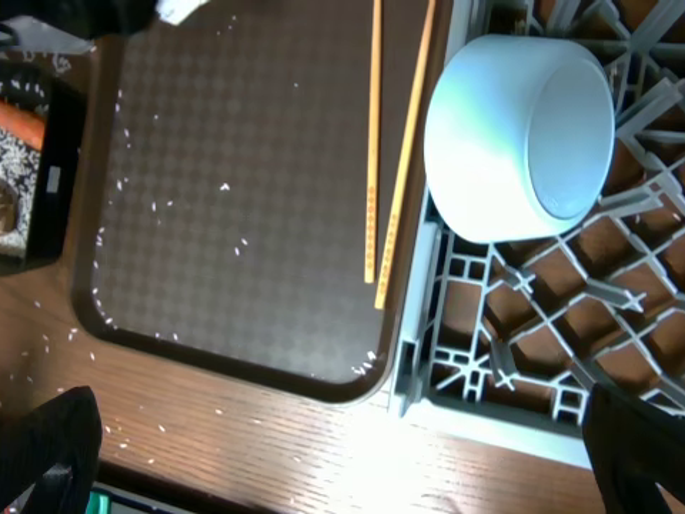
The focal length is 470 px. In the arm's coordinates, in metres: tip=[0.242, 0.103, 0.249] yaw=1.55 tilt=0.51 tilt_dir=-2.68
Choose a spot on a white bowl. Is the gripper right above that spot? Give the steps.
White bowl: pixel (515, 136)
Going straight down, the gripper lands at: (427, 321)
Gap right in the picture ≈ 0.045 m
Gap up in the picture ≈ 0.092 m
Picture right, in the arm's axes = (cos(yaw), sin(yaw)) = (cos(1.55), sin(1.55)) = (0.021, 1.000)
Picture up, in the arm's axes = (-sin(yaw), cos(yaw)) = (-1.000, 0.021)
Move = gap right × picture right + gap up × picture up = 0.045 × (0.021, 1.000) + 0.092 × (-1.000, 0.021) = (-0.091, 0.047) m
Goal = tip + move = (0.242, 0.103) + (-0.091, 0.047) = (0.151, 0.150) m
Length of the move = √((-0.091)² + 0.047²) = 0.102 m
Lined up (within 0.02 m)? 0.102 ≥ 0.02, so no
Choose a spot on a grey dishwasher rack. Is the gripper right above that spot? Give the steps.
Grey dishwasher rack: pixel (638, 356)
Going straight down, the gripper lands at: (427, 321)
Gap right in the picture ≈ 0.132 m
Gap up in the picture ≈ -0.028 m
Picture right, in the arm's axes = (cos(yaw), sin(yaw)) = (cos(1.55), sin(1.55)) = (0.021, 1.000)
Picture up, in the arm's axes = (-sin(yaw), cos(yaw)) = (-1.000, 0.021)
Move = gap right × picture right + gap up × picture up = 0.132 × (0.021, 1.000) + (-0.028) × (-1.000, 0.021) = (0.031, 0.131) m
Goal = tip + move = (0.242, 0.103) + (0.031, 0.131) = (0.273, 0.234) m
Length of the move = √(0.031² + 0.131²) = 0.135 m
Lined up (within 0.02 m)? 0.135 ≥ 0.02, so no
